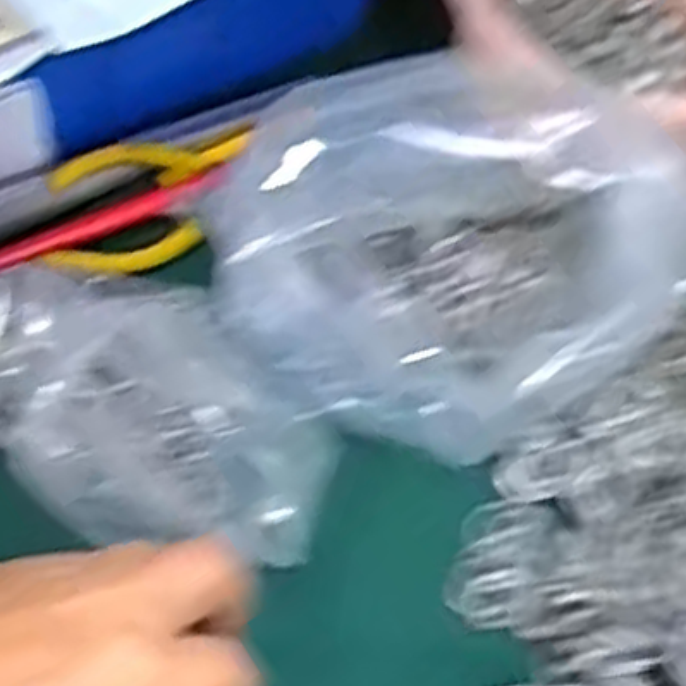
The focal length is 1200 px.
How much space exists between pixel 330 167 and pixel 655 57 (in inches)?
7.88

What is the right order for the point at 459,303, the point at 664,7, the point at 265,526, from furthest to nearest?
the point at 664,7 → the point at 459,303 → the point at 265,526

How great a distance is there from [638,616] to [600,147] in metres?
0.158

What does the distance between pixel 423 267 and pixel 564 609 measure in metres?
0.140

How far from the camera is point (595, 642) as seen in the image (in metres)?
0.413

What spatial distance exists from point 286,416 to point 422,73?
0.428ft

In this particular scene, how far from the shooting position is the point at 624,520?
43.7 centimetres

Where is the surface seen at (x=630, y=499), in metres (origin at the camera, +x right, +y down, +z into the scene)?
(0.102, 0.056, 0.441)

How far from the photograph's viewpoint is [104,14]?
1.387ft

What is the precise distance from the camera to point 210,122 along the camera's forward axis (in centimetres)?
52.4

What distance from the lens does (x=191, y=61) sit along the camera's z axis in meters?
0.478

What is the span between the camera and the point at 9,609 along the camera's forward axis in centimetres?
32.7

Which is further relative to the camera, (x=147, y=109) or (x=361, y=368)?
(x=147, y=109)

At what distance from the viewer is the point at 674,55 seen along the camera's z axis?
540 millimetres

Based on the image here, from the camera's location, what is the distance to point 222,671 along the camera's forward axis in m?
0.346

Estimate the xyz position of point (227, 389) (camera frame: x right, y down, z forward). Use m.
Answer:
(-0.042, 0.017, 0.434)

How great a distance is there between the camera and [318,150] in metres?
0.416

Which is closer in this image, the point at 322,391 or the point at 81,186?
the point at 322,391

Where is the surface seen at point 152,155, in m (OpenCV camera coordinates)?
(-0.081, -0.080, 0.505)

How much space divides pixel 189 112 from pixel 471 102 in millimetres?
142

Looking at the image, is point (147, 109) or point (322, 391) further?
point (147, 109)

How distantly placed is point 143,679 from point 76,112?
0.231m

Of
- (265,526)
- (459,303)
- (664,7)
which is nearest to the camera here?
(265,526)
